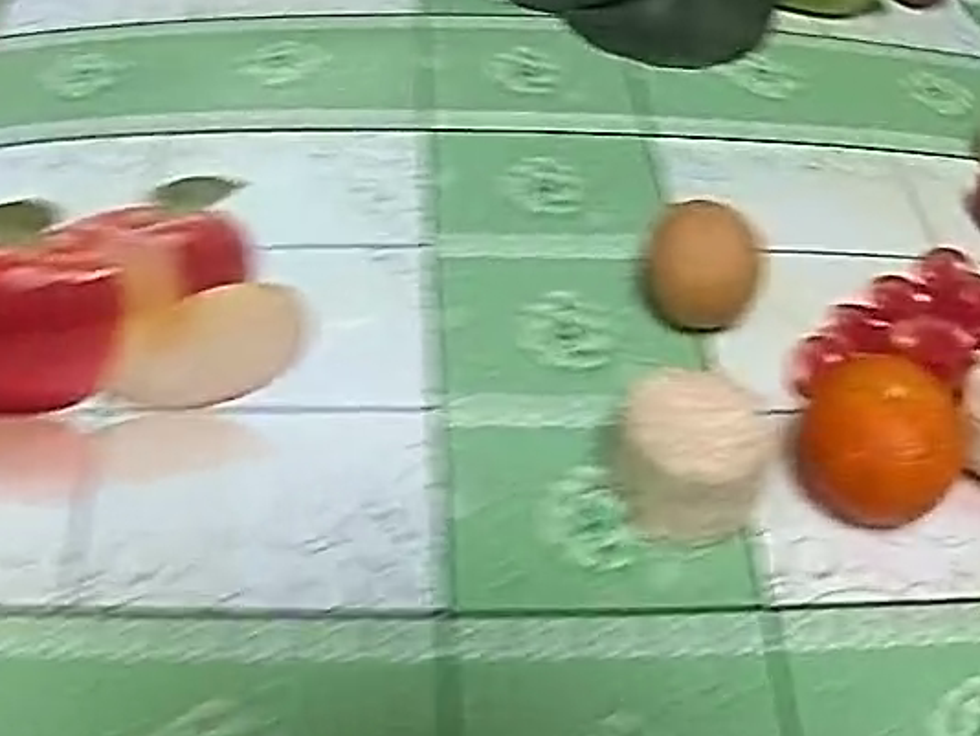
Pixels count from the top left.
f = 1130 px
- If you cut out the brown egg-like fruit seen at [705, 263] and the loose orange seen at [879, 437] and pasted them in a row reversing their left-to-right order, which would be leftmost, the loose orange seen at [879, 437] or the brown egg-like fruit seen at [705, 263]?
= the loose orange
- If someone accidentally deleted half the image and the loose orange seen at [879, 437] vanished, which half went, right or left?
= right
